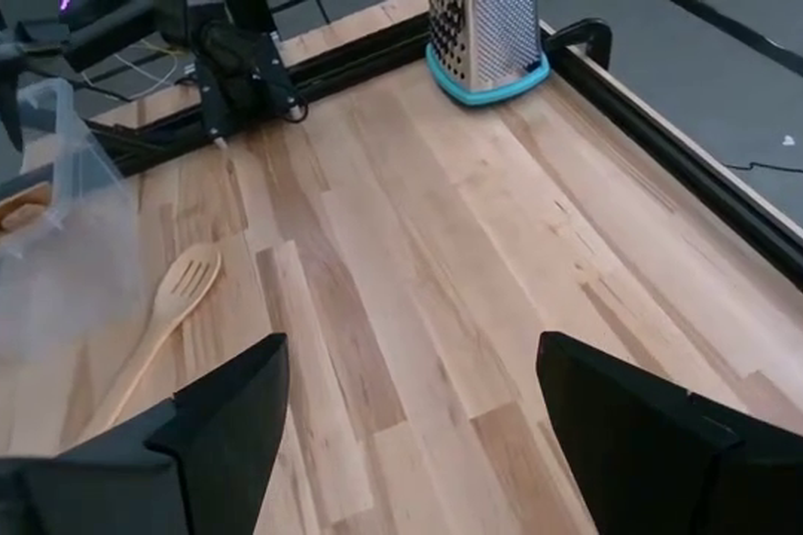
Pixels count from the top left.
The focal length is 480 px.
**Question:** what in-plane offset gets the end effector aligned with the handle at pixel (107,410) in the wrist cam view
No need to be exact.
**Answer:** Jog 257 millimeters left and 220 millimeters down.

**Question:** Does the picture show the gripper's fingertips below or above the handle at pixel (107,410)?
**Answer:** The gripper's fingertips appear above the handle at pixel (107,410) in the picture.

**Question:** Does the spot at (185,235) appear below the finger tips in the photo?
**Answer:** No.

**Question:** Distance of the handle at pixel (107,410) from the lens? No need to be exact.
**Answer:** About 437 millimeters from the camera.

